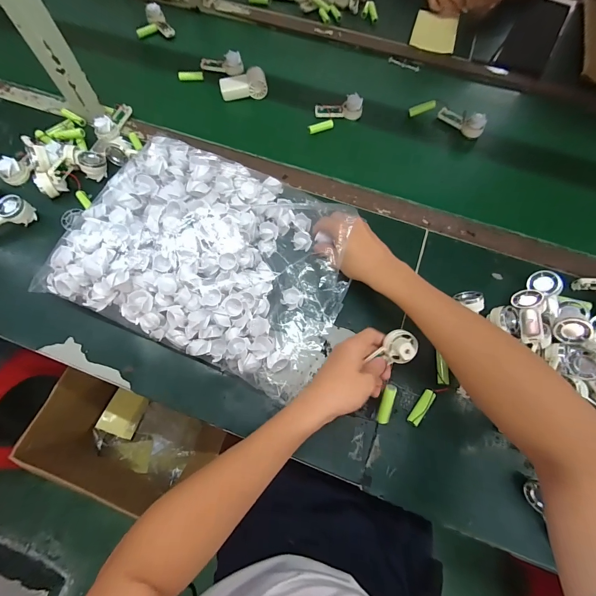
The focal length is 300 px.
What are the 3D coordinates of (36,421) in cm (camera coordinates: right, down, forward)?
(-60.4, 28.6, 70.4)

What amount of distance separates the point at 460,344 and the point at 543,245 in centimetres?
34.2

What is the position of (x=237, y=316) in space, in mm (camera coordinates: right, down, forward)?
(-80, 25, 405)

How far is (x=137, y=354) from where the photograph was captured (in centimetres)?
42.4

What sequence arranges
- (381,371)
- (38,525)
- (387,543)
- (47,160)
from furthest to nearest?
1. (38,525)
2. (47,160)
3. (387,543)
4. (381,371)

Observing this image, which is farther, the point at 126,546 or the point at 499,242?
the point at 499,242

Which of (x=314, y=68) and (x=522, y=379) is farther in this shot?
(x=314, y=68)

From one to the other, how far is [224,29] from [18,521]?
4.859 ft

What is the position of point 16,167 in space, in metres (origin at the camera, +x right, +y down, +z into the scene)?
(-0.463, -0.214, 0.501)

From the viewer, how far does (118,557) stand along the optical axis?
28.6 cm

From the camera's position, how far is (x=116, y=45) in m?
0.63

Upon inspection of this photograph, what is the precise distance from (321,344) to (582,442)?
0.28 m

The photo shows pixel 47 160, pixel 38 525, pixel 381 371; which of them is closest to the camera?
pixel 381 371

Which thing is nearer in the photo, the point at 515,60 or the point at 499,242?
the point at 499,242

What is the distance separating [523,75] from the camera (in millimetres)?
669

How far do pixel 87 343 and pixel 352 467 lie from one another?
400mm

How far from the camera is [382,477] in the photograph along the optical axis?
37.5 cm

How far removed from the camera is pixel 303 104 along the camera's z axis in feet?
2.25

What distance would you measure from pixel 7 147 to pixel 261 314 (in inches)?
22.53

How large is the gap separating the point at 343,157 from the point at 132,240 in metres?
0.55

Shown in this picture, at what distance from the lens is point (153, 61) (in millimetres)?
672

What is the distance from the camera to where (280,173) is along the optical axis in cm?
54.4

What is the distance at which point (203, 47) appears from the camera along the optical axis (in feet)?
2.30
